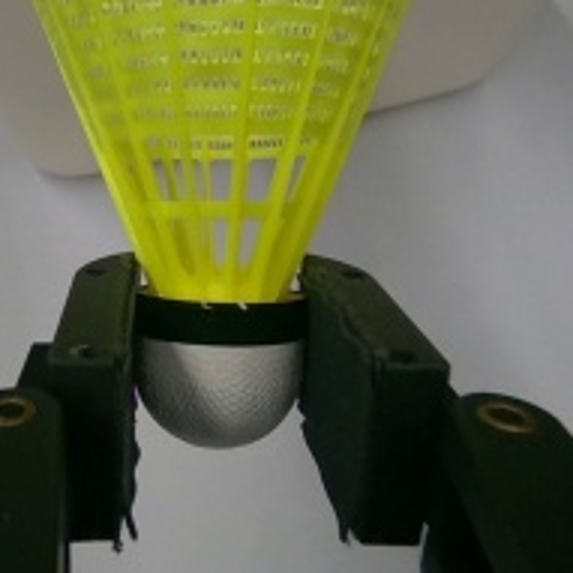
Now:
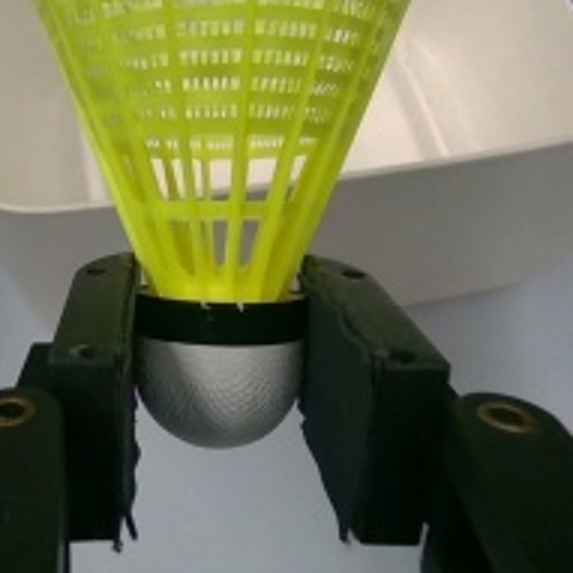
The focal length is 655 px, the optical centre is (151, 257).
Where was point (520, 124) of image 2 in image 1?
out of view
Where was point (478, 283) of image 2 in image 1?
[440, 82]
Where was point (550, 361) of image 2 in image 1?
[512, 157]
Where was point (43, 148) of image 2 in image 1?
out of view
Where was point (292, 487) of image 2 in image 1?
hidden
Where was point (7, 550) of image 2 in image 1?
on the gripper
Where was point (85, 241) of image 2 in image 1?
out of view
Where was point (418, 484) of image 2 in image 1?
on the gripper
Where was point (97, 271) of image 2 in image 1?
on the gripper
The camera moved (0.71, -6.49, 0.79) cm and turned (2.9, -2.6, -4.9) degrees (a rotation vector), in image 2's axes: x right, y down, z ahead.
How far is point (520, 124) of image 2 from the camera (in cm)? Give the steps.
In image 1: out of view, so can't triangulate
Depth ≈ 31.4 cm
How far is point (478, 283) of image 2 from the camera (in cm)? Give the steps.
In image 1: (440, 82)
Lens distortion: small
Corrected for the turn = (440, 82) rotated by (-2.9, 2.6, 4.9) degrees = (485, 140)
Disparity in y = 140 − 283 = -143 px
Pixels from centre = 140 − 257 = -117 px
Depth = (focal length × move down − pixels from centre × move ahead) ÷ disparity = (655 × (-6.49) − (-117) × 0.79) ÷ (-143) = (-4250.95 − (-92.43)) ÷ (-143) = -4158.52 ÷ (-143) = 29.1 cm
